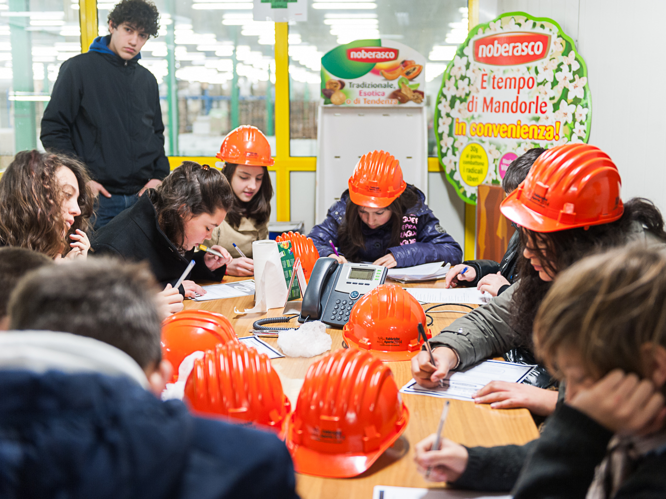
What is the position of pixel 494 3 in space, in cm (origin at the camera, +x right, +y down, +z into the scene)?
(135, -205, 473)

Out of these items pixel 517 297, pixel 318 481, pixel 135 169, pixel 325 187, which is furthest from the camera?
pixel 325 187

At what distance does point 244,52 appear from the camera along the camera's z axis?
4968mm

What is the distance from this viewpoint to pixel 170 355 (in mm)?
1449

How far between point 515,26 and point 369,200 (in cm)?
194

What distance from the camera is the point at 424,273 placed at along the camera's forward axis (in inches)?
105

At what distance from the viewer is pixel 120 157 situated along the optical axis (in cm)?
376

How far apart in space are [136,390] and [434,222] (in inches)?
105

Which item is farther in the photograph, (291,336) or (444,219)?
(444,219)

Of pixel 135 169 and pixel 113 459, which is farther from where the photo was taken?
pixel 135 169

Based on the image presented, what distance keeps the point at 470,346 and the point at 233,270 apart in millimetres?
1480

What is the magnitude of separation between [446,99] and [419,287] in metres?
2.42

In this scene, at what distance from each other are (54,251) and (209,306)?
0.58m

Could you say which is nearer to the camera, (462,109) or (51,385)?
(51,385)

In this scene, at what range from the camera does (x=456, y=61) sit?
4.33m

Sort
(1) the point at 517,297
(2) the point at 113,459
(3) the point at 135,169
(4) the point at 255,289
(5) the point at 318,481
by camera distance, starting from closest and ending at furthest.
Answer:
(2) the point at 113,459 → (5) the point at 318,481 → (1) the point at 517,297 → (4) the point at 255,289 → (3) the point at 135,169

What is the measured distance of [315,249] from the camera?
2.49m

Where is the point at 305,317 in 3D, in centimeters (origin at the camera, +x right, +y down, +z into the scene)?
(-10, 24, 201)

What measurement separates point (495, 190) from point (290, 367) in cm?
291

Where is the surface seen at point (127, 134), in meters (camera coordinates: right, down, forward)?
(-1.35, -0.76, 3.78)

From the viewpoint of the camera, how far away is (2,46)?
12.3ft

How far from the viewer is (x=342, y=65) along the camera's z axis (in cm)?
466

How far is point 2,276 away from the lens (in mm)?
1113
